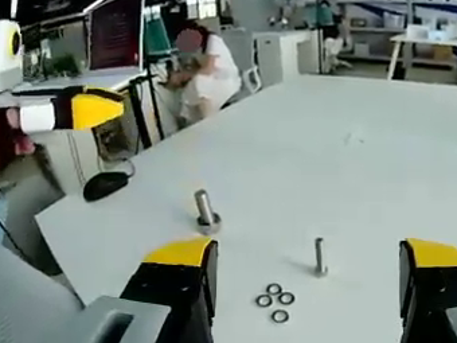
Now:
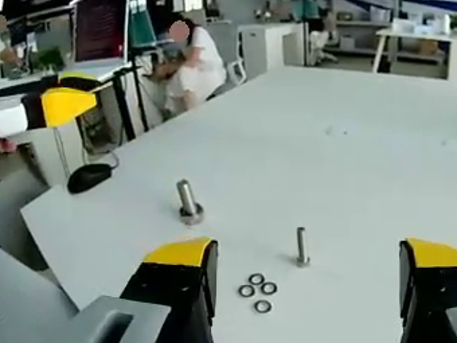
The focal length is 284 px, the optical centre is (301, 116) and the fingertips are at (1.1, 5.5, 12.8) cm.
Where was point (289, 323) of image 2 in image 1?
[305, 332]
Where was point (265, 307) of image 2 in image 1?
[282, 317]
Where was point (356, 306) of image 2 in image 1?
[372, 315]
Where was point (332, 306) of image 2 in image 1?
[348, 315]
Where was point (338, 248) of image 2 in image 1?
[354, 257]
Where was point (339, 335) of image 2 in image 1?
out of view
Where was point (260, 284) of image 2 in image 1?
[277, 294]
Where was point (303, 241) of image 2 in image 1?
[321, 251]
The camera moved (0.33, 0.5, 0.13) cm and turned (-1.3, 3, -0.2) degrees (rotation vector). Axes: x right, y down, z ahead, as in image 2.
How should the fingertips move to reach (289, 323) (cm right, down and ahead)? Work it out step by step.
Same point in image 1: (305, 332)
Lens distortion: too large to triangulate
Depth by eye ≈ 23.8 cm
Right of the camera ≈ -1.3 cm
Down from the camera ≈ 21.6 cm
Offset = (right, down, depth) - fingertips = (-1.3, 21.6, 23.8) - (1.1, 5.5, 12.8) = (-2.4, 16.1, 11.0) cm
Would the fingertips close on that exact spot? no
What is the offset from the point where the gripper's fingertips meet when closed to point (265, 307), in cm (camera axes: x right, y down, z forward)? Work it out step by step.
Same point in image 1: (282, 317)
Lens distortion: too large to triangulate
Depth by eye ≈ 25.8 cm
Right of the camera ≈ -4.0 cm
Down from the camera ≈ 21.0 cm
Offset = (right, down, depth) - fingertips = (-4.0, 21.0, 25.8) - (1.1, 5.5, 12.8) = (-5.1, 15.5, 13.0) cm
Would the fingertips close on that exact spot? no
